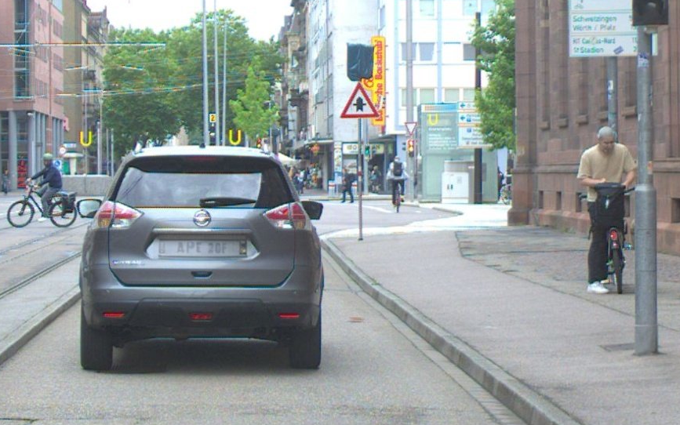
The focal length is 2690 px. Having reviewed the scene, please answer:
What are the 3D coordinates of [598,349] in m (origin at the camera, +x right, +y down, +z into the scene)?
(2.03, 1.07, 21.19)

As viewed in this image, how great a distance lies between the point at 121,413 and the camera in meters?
16.7

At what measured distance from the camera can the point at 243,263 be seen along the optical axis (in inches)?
751

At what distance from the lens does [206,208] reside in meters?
19.1

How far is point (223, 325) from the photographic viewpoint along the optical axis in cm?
1900

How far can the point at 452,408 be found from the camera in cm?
1741

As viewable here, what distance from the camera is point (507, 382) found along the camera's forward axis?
742 inches

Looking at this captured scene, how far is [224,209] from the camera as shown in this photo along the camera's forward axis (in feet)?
62.7

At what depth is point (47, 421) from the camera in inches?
639

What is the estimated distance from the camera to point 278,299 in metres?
19.1

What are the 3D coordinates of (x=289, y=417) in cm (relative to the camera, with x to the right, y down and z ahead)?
(-31, 124, 1640)

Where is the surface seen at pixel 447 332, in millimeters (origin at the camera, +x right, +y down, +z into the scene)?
(1002, 1112, 25192)
